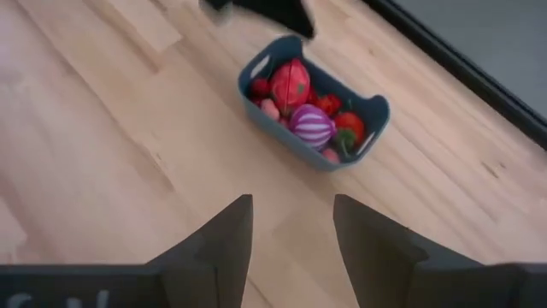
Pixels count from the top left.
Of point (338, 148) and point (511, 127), point (338, 148) is higher.
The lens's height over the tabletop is 31.1 cm.
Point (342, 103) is 2.1 cm above the tabletop.
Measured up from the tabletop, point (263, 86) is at 3.6 cm.
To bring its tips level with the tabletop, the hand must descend 20.4 cm.
